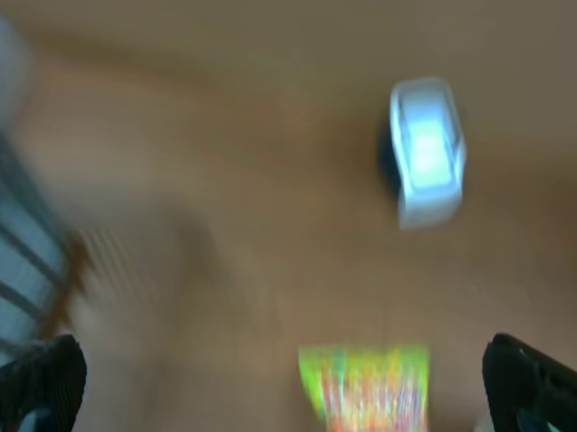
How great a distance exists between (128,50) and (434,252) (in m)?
0.510

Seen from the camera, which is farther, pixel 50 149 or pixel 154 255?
pixel 50 149

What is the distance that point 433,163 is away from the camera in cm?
52.7

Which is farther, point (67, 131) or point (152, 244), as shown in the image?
point (67, 131)

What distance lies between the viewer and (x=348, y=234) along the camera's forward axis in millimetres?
542

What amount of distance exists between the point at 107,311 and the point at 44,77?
1.239ft

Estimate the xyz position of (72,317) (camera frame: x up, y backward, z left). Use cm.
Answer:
(-11.2, -43.6, 23.8)

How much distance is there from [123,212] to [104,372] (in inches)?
7.59

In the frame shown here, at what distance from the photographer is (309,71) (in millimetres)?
543

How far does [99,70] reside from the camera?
586 millimetres

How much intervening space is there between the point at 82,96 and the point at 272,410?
1.654 feet

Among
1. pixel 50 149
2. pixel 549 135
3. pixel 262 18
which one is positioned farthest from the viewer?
pixel 549 135

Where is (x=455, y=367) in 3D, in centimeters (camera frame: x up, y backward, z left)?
(-18.3, -47.6, -20.1)

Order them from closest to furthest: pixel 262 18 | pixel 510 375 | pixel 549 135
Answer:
pixel 510 375 → pixel 262 18 → pixel 549 135

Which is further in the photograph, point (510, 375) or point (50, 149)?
point (50, 149)

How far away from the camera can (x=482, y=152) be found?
2.083 ft

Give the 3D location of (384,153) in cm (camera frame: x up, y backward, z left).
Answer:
(9.5, -60.5, -14.5)

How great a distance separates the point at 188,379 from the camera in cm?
42.5

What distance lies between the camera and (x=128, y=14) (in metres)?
0.498

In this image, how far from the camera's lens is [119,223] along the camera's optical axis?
1.633ft

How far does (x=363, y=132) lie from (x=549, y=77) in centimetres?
25.1

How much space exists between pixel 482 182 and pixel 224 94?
422 millimetres

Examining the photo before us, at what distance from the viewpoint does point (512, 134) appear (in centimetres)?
59.2
